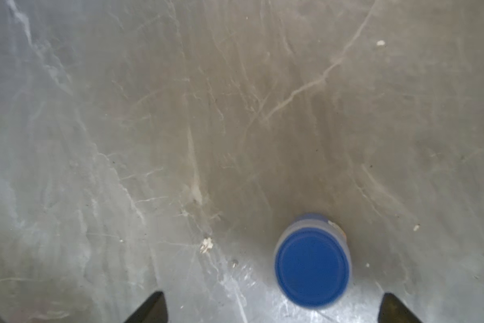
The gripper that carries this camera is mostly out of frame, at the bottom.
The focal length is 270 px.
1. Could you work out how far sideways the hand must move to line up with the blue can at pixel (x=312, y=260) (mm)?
19 millimetres to the right
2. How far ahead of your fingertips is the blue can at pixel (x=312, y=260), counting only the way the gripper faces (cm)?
roughly 2.1 centimetres
